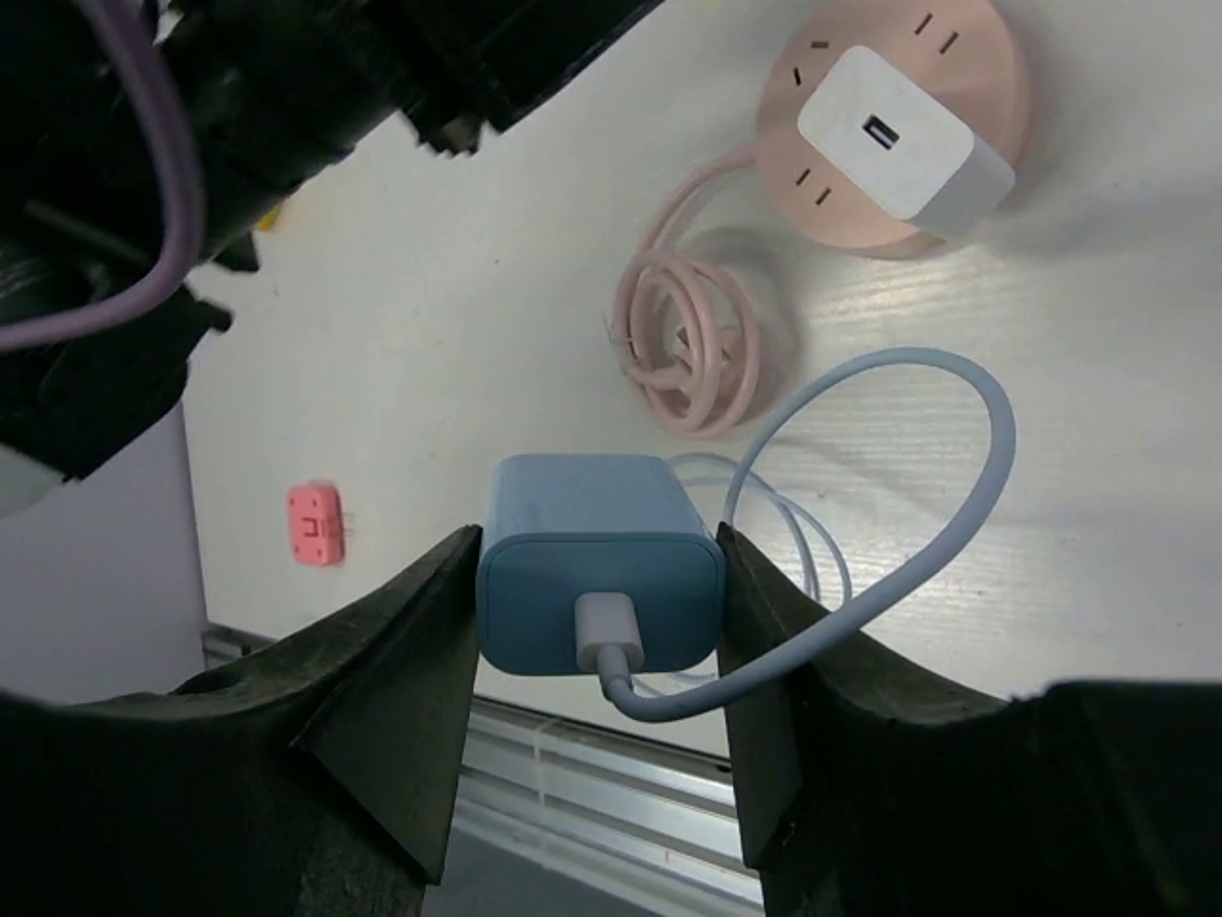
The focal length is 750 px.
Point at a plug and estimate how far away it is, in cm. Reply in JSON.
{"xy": [881, 128], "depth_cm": 22.9}
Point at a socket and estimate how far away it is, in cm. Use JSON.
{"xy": [957, 48], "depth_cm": 26.3}
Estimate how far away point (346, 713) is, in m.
0.074
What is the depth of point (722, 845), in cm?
39.3
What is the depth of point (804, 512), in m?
0.347
